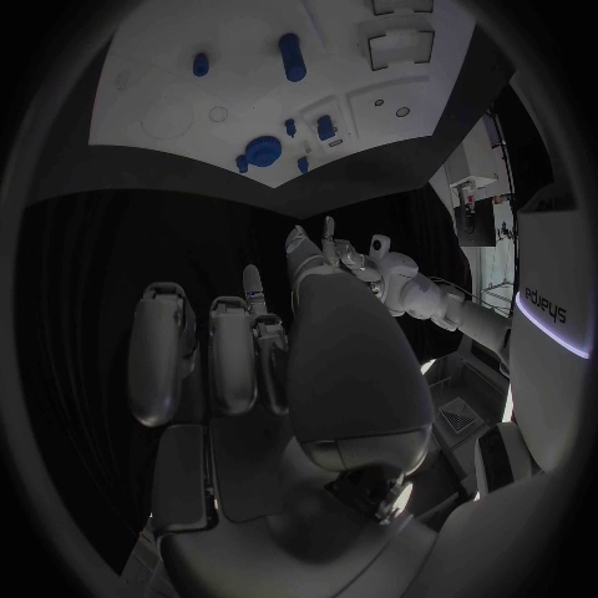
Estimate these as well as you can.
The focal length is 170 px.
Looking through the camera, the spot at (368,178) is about 43.9 cm away.
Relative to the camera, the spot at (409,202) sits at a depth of 119.3 cm.
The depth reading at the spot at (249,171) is 29.9 cm.
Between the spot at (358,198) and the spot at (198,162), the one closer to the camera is the spot at (198,162).
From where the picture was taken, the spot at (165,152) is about 16.1 cm away.
